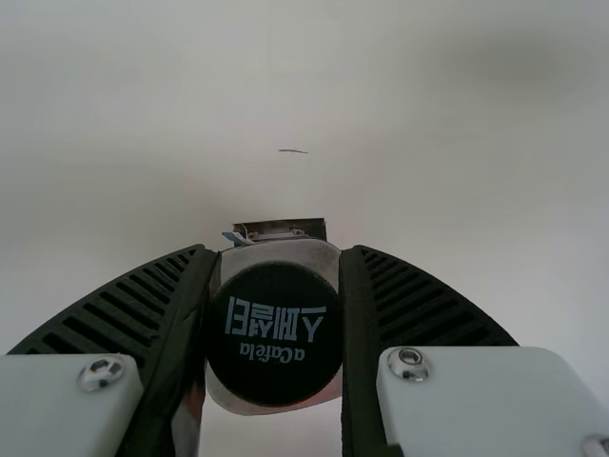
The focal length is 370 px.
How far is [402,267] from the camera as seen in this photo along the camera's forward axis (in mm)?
108

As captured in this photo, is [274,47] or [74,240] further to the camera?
[274,47]

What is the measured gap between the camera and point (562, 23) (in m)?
0.35

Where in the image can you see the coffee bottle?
[274,333]

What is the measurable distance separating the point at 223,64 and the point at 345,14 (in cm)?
12.0

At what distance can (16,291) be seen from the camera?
254 mm

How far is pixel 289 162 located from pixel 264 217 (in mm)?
49

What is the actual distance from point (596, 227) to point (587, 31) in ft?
0.63

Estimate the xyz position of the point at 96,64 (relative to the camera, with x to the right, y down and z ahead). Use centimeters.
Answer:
(-16.6, -12.6, 29.3)

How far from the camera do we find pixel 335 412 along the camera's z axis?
0.861 ft

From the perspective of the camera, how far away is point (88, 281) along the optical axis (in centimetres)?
26.1

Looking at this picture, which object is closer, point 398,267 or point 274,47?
point 398,267

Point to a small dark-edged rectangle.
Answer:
[281,229]

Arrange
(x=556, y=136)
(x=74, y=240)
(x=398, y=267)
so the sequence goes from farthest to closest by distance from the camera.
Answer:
(x=556, y=136), (x=74, y=240), (x=398, y=267)

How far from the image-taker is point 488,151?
1.037 feet

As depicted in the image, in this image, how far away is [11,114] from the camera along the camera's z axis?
0.912 ft

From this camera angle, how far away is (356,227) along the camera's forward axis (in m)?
0.29

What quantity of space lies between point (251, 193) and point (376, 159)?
0.10m

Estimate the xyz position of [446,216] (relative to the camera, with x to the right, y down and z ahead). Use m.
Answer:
(0.115, -0.005, 0.300)
